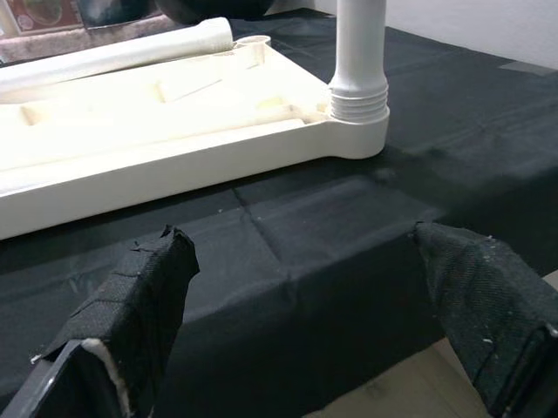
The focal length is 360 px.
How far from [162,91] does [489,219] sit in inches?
14.84

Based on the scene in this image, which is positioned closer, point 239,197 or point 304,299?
point 304,299

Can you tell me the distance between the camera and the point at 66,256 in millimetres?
230

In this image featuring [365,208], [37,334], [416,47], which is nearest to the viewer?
[37,334]

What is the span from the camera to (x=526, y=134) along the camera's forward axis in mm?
295

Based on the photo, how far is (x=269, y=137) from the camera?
260 millimetres

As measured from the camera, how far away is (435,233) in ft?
0.303

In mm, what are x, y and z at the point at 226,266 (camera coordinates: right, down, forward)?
(-33, 34, 210)

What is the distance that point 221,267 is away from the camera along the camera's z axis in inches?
8.25

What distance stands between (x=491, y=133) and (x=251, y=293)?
0.251m

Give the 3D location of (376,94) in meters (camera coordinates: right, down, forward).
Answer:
(0.070, -0.084, 0.260)

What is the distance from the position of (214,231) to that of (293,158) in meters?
0.083

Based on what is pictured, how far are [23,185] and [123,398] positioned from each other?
0.290 metres

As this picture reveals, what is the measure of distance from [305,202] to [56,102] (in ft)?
1.177

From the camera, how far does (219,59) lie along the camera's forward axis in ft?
1.539

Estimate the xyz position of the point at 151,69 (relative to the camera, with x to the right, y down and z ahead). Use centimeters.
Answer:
(-16.4, -17.6, 44.3)

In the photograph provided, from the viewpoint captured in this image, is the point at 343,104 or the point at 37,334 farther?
the point at 343,104

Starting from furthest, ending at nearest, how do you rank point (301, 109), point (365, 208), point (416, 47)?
1. point (416, 47)
2. point (301, 109)
3. point (365, 208)

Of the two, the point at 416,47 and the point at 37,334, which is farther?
the point at 416,47

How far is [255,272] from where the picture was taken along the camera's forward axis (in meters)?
0.204

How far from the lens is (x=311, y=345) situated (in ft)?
0.692

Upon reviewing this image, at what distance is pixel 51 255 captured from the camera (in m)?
0.231

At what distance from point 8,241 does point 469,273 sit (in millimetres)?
287
